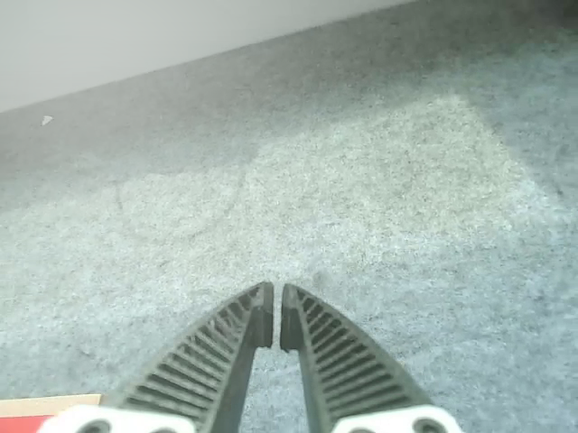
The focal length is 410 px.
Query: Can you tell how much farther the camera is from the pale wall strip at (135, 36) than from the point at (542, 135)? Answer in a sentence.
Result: The depth offset of the pale wall strip at (135, 36) relative to the point at (542, 135) is 9.3 cm.
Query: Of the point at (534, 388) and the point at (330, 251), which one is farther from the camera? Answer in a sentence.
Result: Ranking the point at (330, 251) and the point at (534, 388) by depth, the farther comes out as the point at (330, 251).
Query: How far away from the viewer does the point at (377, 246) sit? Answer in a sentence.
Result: Along the camera's viewing axis, the point at (377, 246) is 24.6 cm out.
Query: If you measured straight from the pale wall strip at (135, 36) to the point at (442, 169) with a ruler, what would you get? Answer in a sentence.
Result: Taking depth into account, the pale wall strip at (135, 36) and the point at (442, 169) are 28.8 cm apart.
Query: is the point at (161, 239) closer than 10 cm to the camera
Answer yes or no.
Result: no
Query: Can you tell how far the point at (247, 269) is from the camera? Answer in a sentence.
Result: Measured from the camera, the point at (247, 269) is 25.2 cm away.
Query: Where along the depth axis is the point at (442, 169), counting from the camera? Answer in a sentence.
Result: Seen from the camera, the point at (442, 169) lies at a depth of 26.9 cm.
